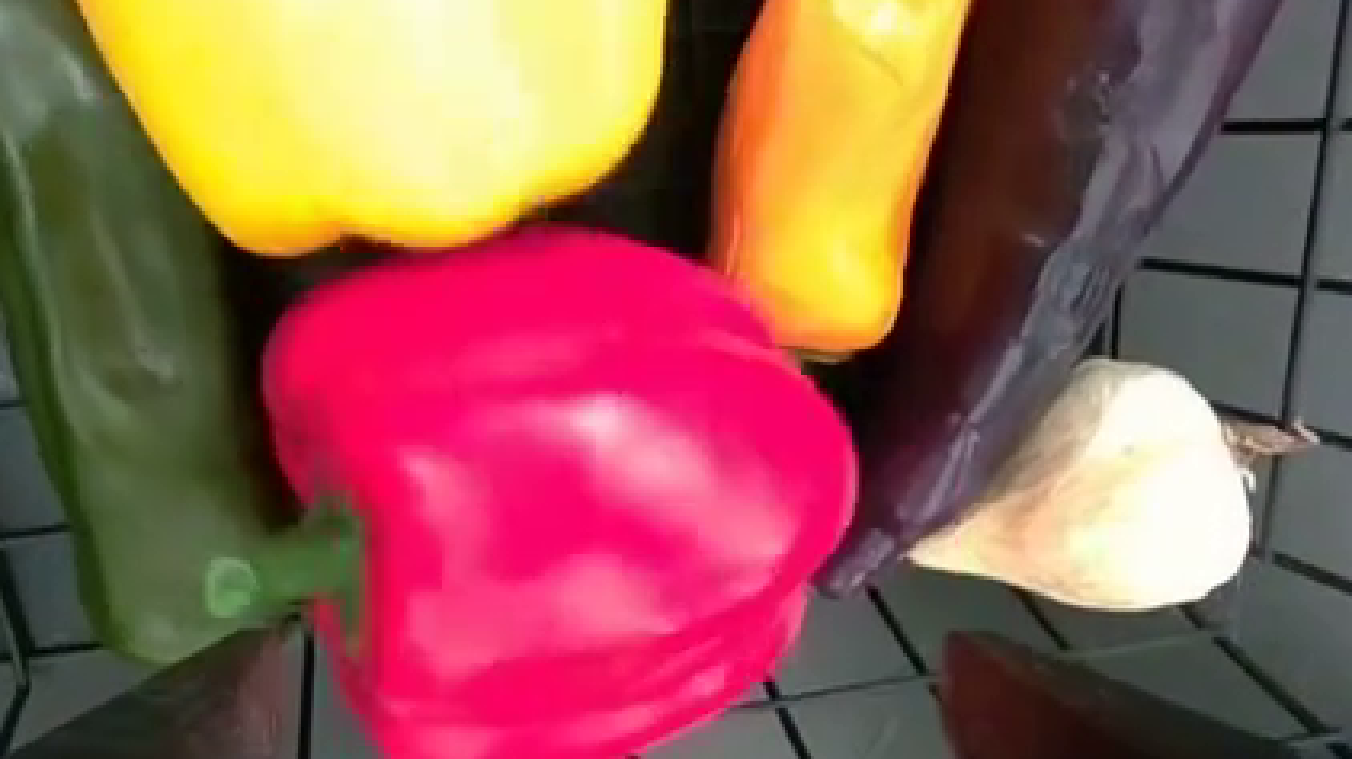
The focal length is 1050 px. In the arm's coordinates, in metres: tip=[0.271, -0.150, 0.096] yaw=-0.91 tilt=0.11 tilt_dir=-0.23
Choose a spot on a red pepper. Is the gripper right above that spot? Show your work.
Red pepper: pixel (546, 504)
Spot straight below the gripper: (606, 604)
Gap right in the image ≈ -0.008 m
Gap up in the image ≈ 0.013 m
Image right, in the arm's axes = (cos(yaw), sin(yaw)) = (cos(-0.91), sin(-0.91)) = (0.614, -0.790)
Image up, in the arm's axes = (-sin(yaw), cos(yaw)) = (0.790, 0.614)
Move = gap right × image right + gap up × image up = -0.008 × (0.614, -0.790) + 0.013 × (0.790, 0.614) = (0.005, 0.014) m
Goal = tip + move = (0.271, -0.150) + (0.005, 0.014) = (0.276, -0.136) m
Distance to move = √(0.005² + 0.014²) = 0.015 m
Lined up (within 0.02 m)? 0.015 < 0.02, so yes
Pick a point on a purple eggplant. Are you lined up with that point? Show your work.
Purple eggplant: pixel (1062, 200)
Spot straight below the gripper: (606, 604)
Gap right in the image ≈ 0.076 m
Gap up in the image ≈ 0.049 m
Image right, in the arm's axes = (cos(yaw), sin(yaw)) = (cos(-0.91), sin(-0.91)) = (0.614, -0.790)
Image up, in the arm's axes = (-sin(yaw), cos(yaw)) = (0.790, 0.614)
Move = gap right × image right + gap up × image up = 0.076 × (0.614, -0.790) + 0.049 × (0.790, 0.614) = (0.085, -0.030) m
Goal = tip + move = (0.271, -0.150) + (0.085, -0.030) = (0.356, -0.180) m
Distance to move = √(0.085² + (-0.030)²) = 0.090 m
Lined up (within 0.02 m)? 0.090 ≥ 0.02, so no
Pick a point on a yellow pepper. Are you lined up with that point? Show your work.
Yellow pepper: pixel (370, 68)
Spot straight below the gripper: (606, 604)
Gap right in the image ≈ -0.028 m
Gap up in the image ≈ 0.063 m
Image right, in the arm's axes = (cos(yaw), sin(yaw)) = (cos(-0.91), sin(-0.91)) = (0.614, -0.790)
Image up, in the arm's axes = (-sin(yaw), cos(yaw)) = (0.790, 0.614)
Move = gap right × image right + gap up × image up = -0.028 × (0.614, -0.790) + 0.063 × (0.790, 0.614) = (0.033, 0.061) m
Goal = tip + move = (0.271, -0.150) + (0.033, 0.061) = (0.304, -0.089) m
Distance to move = √(0.033² + 0.061²) = 0.069 m
Lined up (within 0.02 m)? 0.069 ≥ 0.02, so no
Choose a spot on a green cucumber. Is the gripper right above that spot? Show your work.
Green cucumber: pixel (113, 325)
Spot straight below the gripper: (606, 604)
Gap right in the image ≈ -0.069 m
Gap up in the image ≈ 0.031 m
Image right, in the arm's axes = (cos(yaw), sin(yaw)) = (cos(-0.91), sin(-0.91)) = (0.614, -0.790)
Image up, in the arm's axes = (-sin(yaw), cos(yaw)) = (0.790, 0.614)
Move = gap right × image right + gap up × image up = -0.069 × (0.614, -0.790) + 0.031 × (0.790, 0.614) = (-0.018, 0.074) m
Goal = tip + move = (0.271, -0.150) + (-0.018, 0.074) = (0.253, -0.076) m
Distance to move = √((-0.018)² + 0.074²) = 0.076 m
Lined up (within 0.02 m)? 0.076 ≥ 0.02, so no
